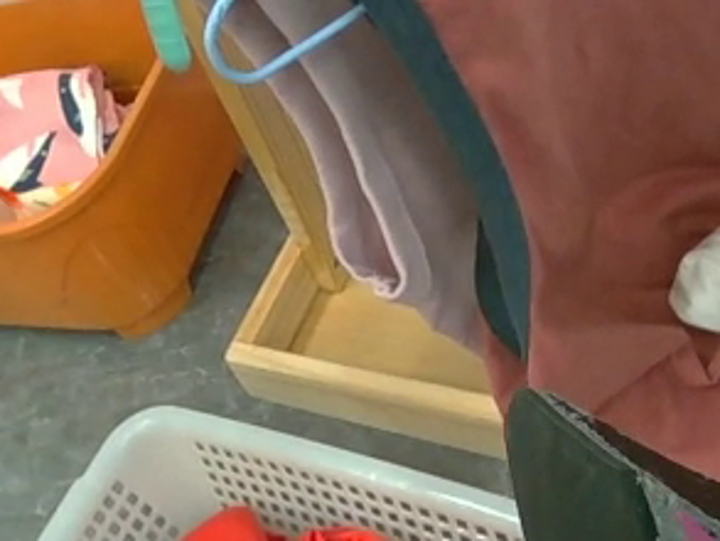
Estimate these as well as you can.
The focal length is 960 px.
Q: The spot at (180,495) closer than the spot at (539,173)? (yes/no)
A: No.
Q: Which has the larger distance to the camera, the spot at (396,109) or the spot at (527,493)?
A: The spot at (396,109).
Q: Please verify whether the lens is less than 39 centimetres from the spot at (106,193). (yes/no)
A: No.
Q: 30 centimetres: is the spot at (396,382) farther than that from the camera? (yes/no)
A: Yes.
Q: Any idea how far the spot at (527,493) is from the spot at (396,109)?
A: Roughly 23.7 centimetres.
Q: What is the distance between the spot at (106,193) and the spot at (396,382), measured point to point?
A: Roughly 23.6 centimetres.
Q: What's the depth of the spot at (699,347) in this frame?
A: Roughly 50.8 centimetres.
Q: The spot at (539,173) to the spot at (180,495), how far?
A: Roughly 32.3 centimetres.
